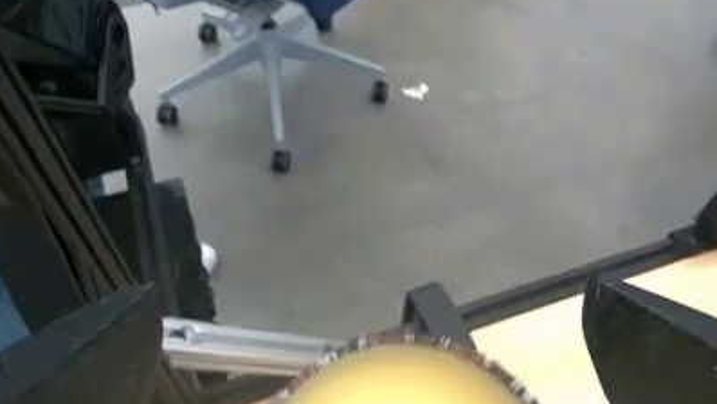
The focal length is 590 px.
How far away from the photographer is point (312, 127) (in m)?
1.711

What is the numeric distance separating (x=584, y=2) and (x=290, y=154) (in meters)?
1.247

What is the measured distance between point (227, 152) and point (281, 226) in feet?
1.014

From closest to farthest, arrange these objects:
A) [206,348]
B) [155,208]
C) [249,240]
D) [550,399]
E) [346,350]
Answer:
[346,350]
[206,348]
[550,399]
[155,208]
[249,240]

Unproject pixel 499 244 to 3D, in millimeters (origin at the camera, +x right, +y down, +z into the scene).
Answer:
(347, 105, 1470)

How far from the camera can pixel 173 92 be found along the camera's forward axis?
5.548 ft

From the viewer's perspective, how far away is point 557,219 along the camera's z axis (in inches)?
60.09

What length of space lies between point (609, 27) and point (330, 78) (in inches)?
38.76

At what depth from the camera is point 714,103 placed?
1.816m

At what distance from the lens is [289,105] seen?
1764mm

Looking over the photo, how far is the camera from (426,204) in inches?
60.83

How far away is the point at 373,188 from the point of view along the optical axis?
5.156 ft

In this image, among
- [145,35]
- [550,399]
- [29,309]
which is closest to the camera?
[29,309]

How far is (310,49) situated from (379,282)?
74.4cm

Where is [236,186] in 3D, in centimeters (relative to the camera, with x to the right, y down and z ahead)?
(-33.1, -4.1, 156.7)

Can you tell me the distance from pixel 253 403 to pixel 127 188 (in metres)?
0.200

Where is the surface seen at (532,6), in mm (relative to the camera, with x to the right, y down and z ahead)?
(613, -693, 2107)

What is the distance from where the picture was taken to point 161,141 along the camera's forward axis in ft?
5.458

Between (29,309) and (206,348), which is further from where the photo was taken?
(206,348)

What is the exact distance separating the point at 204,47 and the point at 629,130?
4.418 feet

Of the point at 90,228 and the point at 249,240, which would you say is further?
the point at 249,240

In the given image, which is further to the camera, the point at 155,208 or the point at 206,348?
the point at 155,208

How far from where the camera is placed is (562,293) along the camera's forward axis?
44.6 centimetres
